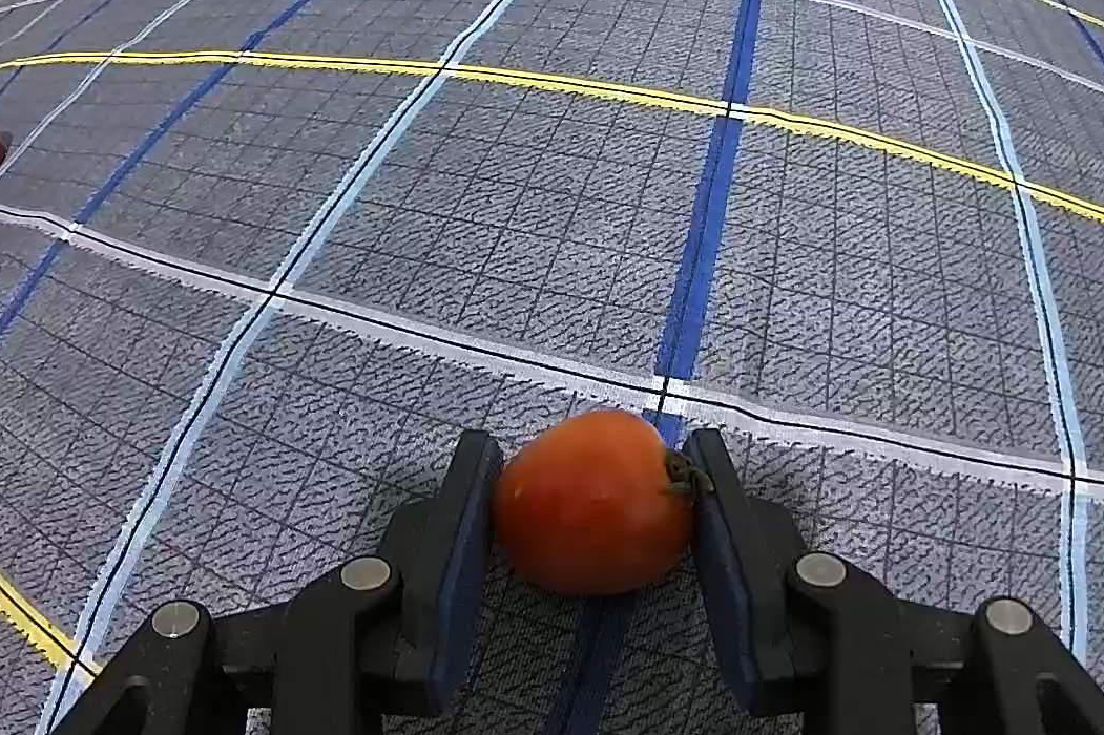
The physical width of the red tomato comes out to 3.2 cm.
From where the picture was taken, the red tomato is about 9.3 cm away.
